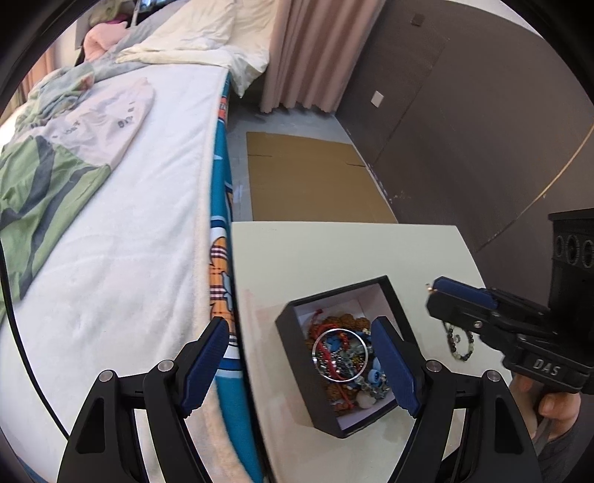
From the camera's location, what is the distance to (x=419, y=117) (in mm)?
814

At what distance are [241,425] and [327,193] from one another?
3.261 feet

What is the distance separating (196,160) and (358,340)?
0.329 meters

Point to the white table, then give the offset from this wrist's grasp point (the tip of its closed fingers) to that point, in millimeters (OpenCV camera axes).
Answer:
(334, 252), offset (45, -42, 154)

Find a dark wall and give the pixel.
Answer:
(482, 129)

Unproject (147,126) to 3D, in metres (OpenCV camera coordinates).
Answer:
(-0.299, -0.262, 0.322)

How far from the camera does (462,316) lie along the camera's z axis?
113 mm

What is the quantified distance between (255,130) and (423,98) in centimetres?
93.2

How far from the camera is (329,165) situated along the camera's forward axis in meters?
1.147

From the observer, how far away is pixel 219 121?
0.398 m

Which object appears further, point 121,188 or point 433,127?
point 433,127

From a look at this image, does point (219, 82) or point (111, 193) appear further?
point (219, 82)

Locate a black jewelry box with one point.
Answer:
[297, 316]

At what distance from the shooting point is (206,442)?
0.139m

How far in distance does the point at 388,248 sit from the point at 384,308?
0.131 m

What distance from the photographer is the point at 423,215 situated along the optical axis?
2.952ft

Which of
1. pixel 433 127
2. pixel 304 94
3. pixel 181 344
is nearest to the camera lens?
pixel 181 344

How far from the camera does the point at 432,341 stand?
0.838 ft

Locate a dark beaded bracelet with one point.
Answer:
(460, 343)

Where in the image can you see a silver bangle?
(339, 355)

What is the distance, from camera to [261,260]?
25.1 centimetres

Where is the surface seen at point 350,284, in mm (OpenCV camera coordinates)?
(63, 31, 267)

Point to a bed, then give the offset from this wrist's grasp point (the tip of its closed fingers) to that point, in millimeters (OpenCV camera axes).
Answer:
(130, 223), offset (-203, -78, 90)
